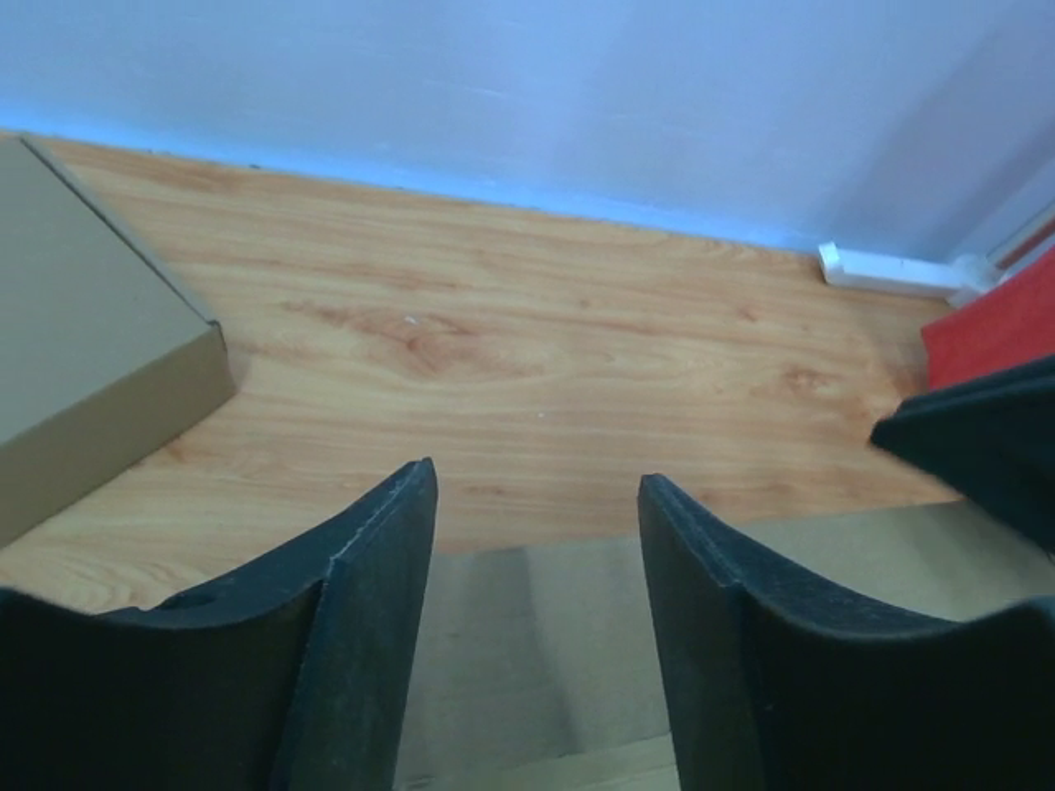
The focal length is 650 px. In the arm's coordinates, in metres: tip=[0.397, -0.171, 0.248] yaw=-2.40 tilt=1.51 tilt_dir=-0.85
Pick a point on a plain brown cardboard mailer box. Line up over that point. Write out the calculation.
Plain brown cardboard mailer box: pixel (111, 350)
Where the gripper would land: (488, 562)
Error right in the picture: about -0.178 m
Error up in the picture: about 0.130 m
Picture right, in the arm's axes = (cos(yaw), sin(yaw)) = (cos(-2.40), sin(-2.40)) = (-0.737, -0.675)
Picture up, in the arm's axes = (-sin(yaw), cos(yaw)) = (0.675, -0.737)
Move = error right * picture right + error up * picture up = -0.178 * (-0.737, -0.675) + 0.130 * (0.675, -0.737) = (0.219, 0.024) m
Target = tip + move = (0.397, -0.171) + (0.219, 0.024) = (0.616, -0.147) m
Distance to move = sqrt(0.219^2 + 0.024^2) = 0.220 m
Lined up before moving (within 0.02 m)? 0.220 >= 0.02, so no
